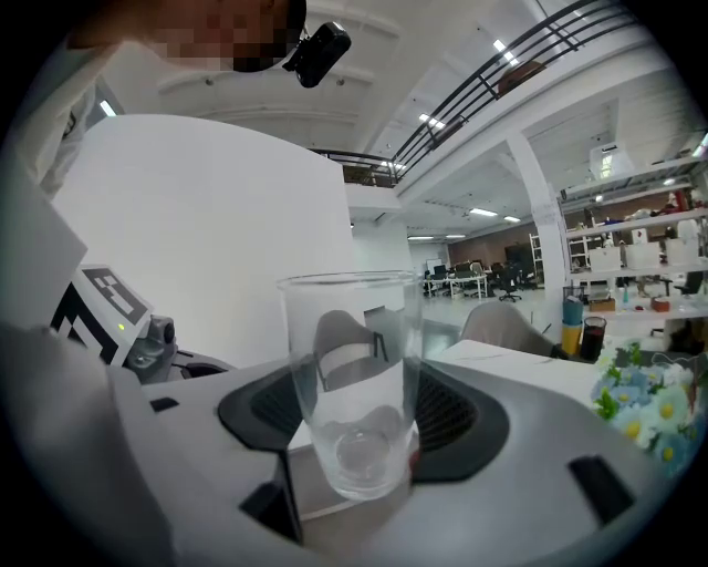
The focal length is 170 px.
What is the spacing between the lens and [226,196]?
0.916 metres

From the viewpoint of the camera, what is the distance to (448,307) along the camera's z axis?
4.248 m

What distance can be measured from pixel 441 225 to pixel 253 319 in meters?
6.089

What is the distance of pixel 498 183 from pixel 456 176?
148.4 cm

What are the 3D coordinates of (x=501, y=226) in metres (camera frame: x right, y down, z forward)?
(5.205, -1.882, 4.672)

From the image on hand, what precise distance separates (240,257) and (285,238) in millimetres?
322

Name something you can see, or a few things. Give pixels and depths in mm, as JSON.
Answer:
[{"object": "cup", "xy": [352, 377], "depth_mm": 68}]

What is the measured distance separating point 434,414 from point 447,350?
53.4cm

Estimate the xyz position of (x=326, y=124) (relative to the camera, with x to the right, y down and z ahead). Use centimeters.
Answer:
(-90.2, -492.9, 415.3)

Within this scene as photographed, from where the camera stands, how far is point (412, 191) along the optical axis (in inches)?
112.07

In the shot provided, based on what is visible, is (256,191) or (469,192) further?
(469,192)

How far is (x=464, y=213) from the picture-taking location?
400.3 centimetres

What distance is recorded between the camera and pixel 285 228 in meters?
1.080

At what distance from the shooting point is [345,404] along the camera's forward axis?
0.068 m

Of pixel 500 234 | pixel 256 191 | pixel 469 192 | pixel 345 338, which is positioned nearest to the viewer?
pixel 345 338

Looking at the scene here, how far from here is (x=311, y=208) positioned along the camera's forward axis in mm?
1167

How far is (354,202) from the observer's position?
115.31 inches

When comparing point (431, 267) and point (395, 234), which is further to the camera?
point (431, 267)
